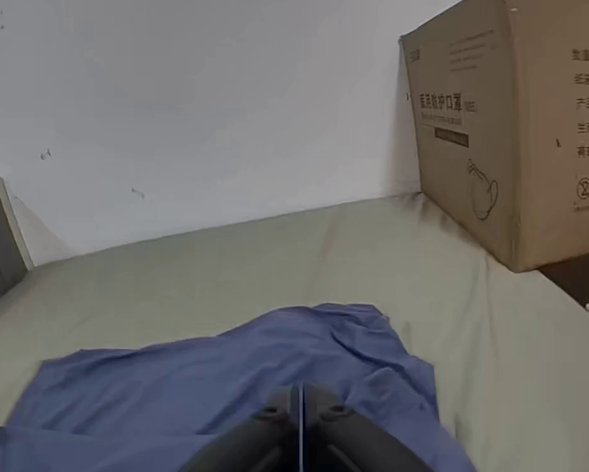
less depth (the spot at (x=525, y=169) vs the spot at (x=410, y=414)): The spot at (x=410, y=414)
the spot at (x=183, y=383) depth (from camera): 46.1cm
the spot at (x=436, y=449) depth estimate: 28.5cm
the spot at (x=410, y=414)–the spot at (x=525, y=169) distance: 42.5cm
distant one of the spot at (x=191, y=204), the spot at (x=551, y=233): The spot at (x=191, y=204)
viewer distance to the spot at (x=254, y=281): 72.8cm
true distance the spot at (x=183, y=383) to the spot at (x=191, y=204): 77.9cm
